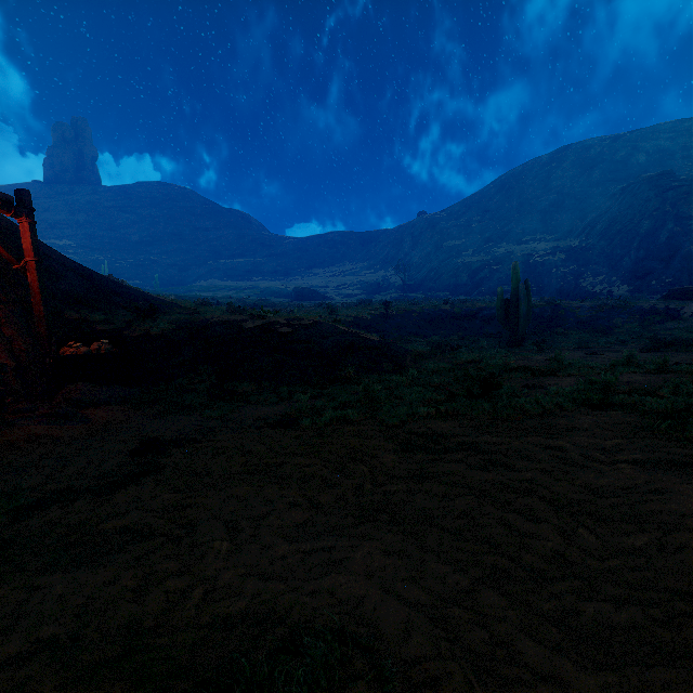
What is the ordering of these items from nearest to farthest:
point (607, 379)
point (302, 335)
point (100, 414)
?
point (607, 379), point (100, 414), point (302, 335)

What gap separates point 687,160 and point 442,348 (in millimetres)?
71199

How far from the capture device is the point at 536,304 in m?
25.3

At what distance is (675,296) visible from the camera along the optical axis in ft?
78.1

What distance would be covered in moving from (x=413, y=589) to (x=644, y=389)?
5.89 metres

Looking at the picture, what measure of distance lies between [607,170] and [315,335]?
7898cm

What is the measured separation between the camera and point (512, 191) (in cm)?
7906

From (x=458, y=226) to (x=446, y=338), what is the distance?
210 feet

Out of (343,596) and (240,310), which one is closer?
(343,596)

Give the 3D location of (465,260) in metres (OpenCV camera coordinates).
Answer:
(20.21, -14.67, 59.06)

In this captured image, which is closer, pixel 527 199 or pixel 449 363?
pixel 449 363

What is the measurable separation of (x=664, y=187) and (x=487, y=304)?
3929 centimetres

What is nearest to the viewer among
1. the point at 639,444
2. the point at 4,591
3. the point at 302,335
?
the point at 4,591

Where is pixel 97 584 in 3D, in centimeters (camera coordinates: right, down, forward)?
(-126, 120, 175)

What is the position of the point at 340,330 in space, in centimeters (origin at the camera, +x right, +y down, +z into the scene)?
(-20, -53, 1175)

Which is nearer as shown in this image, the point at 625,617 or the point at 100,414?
the point at 625,617

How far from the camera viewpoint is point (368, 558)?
5.87ft

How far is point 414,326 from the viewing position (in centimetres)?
2297

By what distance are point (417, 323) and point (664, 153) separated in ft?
225

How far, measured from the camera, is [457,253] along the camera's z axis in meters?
64.4

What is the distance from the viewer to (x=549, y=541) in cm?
178

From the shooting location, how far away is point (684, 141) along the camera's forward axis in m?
59.7

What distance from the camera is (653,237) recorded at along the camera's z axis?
39281mm
